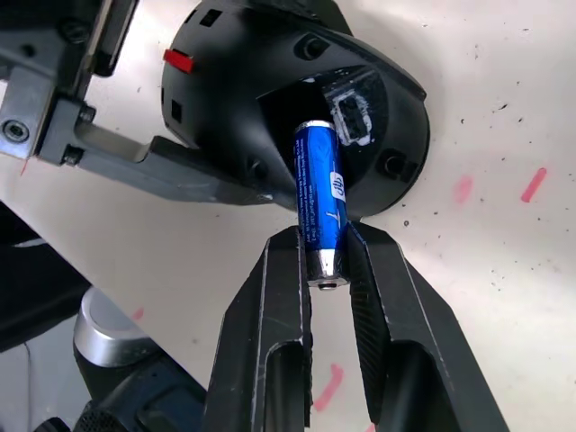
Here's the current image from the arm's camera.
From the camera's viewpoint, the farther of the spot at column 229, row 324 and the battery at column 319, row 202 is the battery at column 319, row 202.
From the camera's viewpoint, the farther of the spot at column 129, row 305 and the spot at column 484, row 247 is the spot at column 129, row 305.
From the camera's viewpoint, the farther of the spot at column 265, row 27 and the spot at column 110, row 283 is the spot at column 110, row 283.
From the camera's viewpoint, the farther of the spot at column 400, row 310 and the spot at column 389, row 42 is the spot at column 389, row 42.
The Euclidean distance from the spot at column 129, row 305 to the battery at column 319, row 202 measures 13.2 cm.
